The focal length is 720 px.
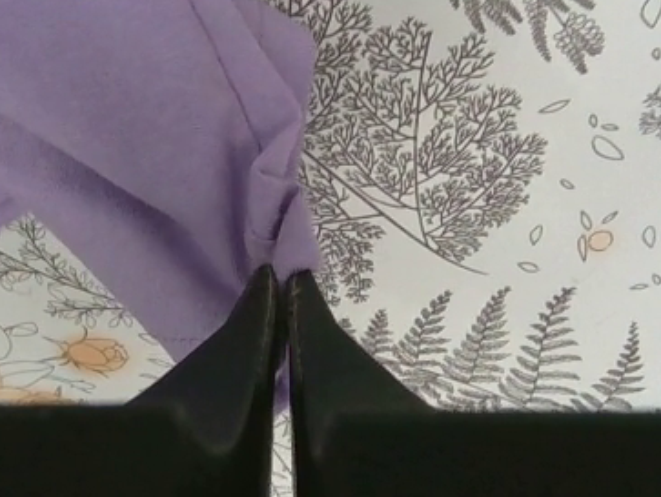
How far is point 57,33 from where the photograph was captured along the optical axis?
0.162m

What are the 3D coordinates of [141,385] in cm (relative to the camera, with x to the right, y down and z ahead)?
(-6.5, 4.6, 24.6)

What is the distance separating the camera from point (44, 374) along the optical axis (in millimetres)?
240

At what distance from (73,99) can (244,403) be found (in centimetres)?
11.8

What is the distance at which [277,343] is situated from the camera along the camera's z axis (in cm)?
11.1

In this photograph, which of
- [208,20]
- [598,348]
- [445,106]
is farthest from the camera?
[598,348]

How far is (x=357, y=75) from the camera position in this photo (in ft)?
0.572

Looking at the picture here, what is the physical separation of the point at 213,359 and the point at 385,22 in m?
0.102

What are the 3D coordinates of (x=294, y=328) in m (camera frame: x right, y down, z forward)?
(-0.006, 0.012, 0.109)

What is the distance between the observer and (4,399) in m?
0.248

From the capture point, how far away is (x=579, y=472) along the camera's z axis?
34 mm

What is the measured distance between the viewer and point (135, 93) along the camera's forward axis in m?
0.169

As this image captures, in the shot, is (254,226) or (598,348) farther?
(598,348)

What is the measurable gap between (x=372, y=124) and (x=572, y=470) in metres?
0.156

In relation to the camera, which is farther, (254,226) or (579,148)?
(579,148)

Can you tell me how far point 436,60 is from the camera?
0.567ft

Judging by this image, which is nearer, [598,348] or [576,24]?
[576,24]

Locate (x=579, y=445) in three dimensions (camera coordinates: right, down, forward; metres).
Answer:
(0.011, 0.009, 0.034)

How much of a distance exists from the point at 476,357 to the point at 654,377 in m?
0.064

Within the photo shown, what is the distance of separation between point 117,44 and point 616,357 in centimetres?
18.7

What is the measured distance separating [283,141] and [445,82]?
0.144 ft

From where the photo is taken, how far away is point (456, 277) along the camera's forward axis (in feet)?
0.721

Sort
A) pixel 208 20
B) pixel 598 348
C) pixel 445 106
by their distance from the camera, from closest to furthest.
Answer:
pixel 208 20
pixel 445 106
pixel 598 348
